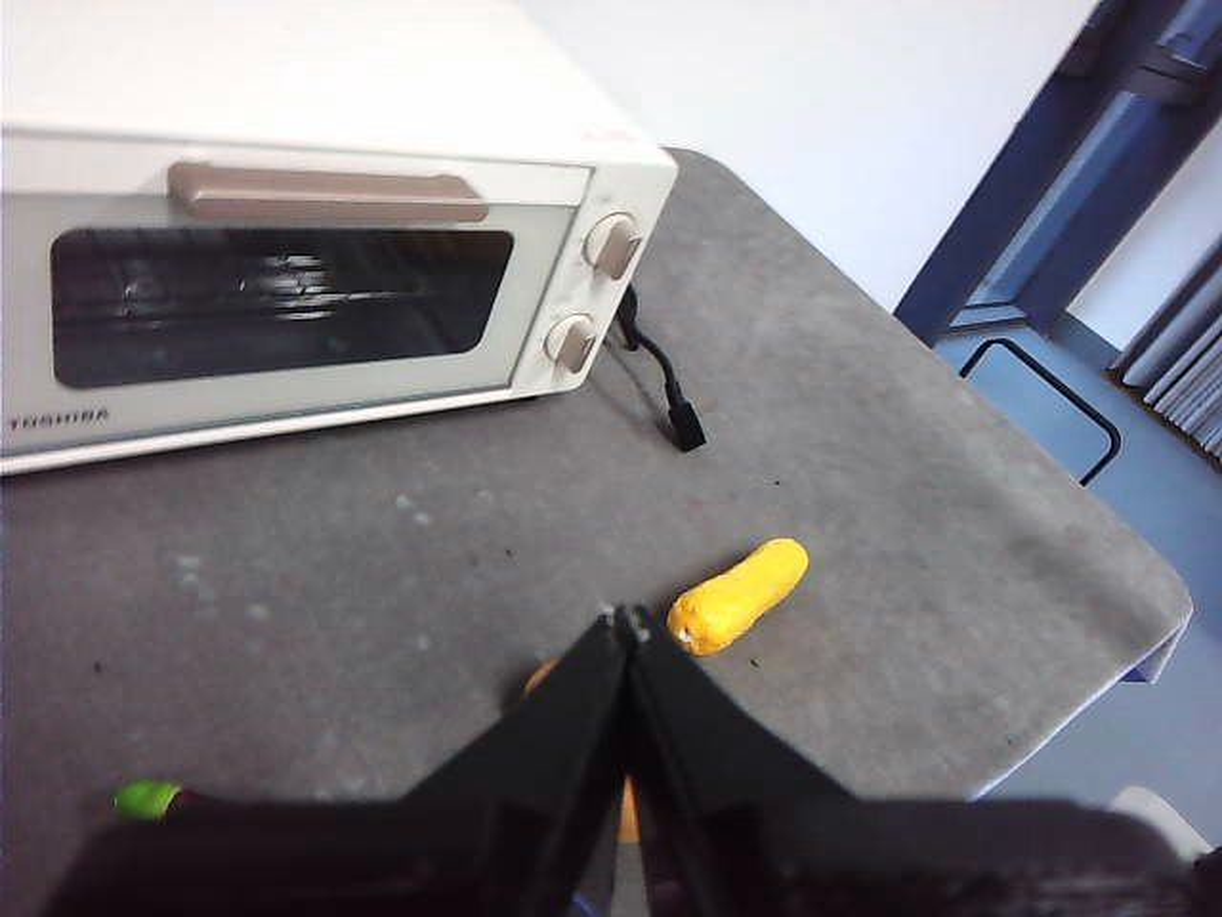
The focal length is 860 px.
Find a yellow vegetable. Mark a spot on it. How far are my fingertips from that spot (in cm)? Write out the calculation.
Where the fingertips would meet: at (632, 668), depth ≈ 12.3 cm
Yellow vegetable: at (718, 610), depth ≈ 49.9 cm
Forward = object depth - fingertip depth = 49.9 - 12.3 = 37.6 cm
Right of the fingertips ≈ 5.3 cm
Down from the fingertips ≈ 5.7 cm
Distance = sqrt(forward^2 + right^2 + down^2) = sqrt(37.6^2 + 5.3^2 + 5.7^2) = 38.4 cm
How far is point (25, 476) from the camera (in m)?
0.43
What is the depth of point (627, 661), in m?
0.11
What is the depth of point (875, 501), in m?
0.70
